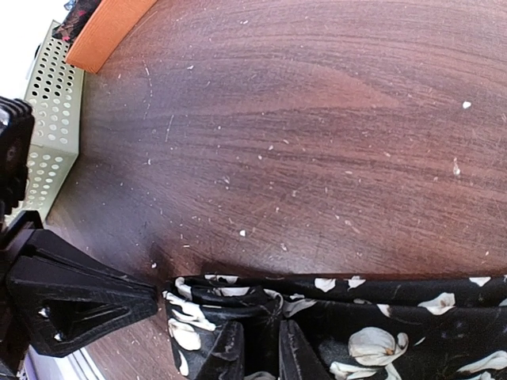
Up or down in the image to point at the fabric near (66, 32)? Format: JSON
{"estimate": "up"}

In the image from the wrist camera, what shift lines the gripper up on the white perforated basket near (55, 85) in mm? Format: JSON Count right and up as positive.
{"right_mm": -260, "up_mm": 106}

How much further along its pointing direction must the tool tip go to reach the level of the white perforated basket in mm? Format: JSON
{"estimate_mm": 228}

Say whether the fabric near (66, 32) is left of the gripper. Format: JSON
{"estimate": true}

